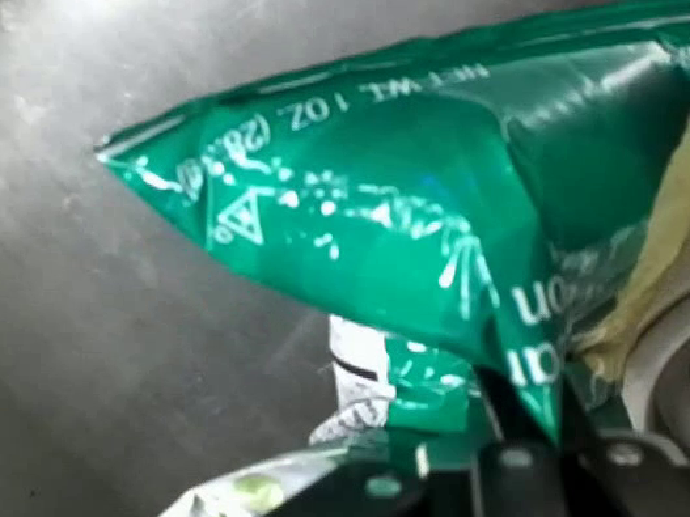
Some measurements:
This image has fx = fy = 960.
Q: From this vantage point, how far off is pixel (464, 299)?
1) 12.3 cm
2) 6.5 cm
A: 1)
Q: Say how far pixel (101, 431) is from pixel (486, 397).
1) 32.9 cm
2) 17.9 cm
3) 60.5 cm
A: 2)
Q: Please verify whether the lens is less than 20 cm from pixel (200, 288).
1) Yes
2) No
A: 2)
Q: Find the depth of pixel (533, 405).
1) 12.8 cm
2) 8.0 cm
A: 1)
